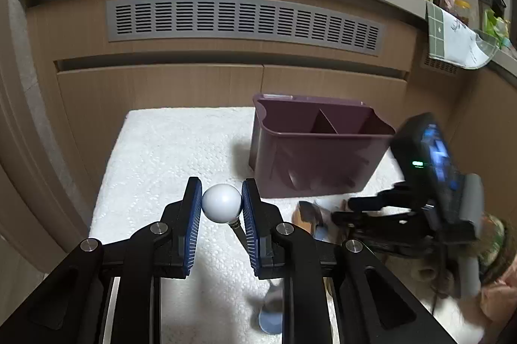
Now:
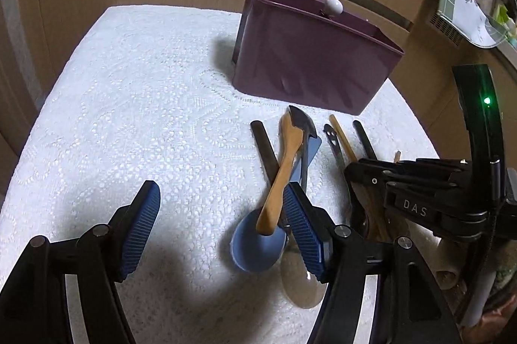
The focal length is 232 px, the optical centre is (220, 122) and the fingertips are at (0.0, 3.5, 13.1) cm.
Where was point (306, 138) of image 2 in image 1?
[314, 229]
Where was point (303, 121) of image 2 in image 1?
[311, 213]
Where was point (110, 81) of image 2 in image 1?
[148, 196]
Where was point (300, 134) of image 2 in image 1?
[308, 226]
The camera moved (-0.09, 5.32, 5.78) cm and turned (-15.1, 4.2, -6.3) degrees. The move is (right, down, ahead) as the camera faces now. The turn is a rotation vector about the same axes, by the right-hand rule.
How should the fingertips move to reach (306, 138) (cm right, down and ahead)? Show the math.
Same point in image 1: (314, 229)
Lens distortion: too large to triangulate
Estimated depth: about 20.0 cm
Right of the camera: about 7.9 cm
Down from the camera: about 1.5 cm
From the fingertips = (right, down, depth) - fingertips = (7.9, 1.5, 20.0) - (0.0, 3.5, 13.1) = (7.9, -2.0, 6.9) cm
Between the fingers? no
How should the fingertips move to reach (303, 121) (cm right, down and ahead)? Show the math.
Same point in image 1: (311, 213)
Lens distortion: too large to triangulate
Estimated depth: about 21.8 cm
Right of the camera: about 8.2 cm
Down from the camera: about -0.1 cm
From the fingertips = (right, down, depth) - fingertips = (8.2, -0.1, 21.8) - (0.0, 3.5, 13.1) = (8.2, -3.6, 8.7) cm
Between the fingers? no
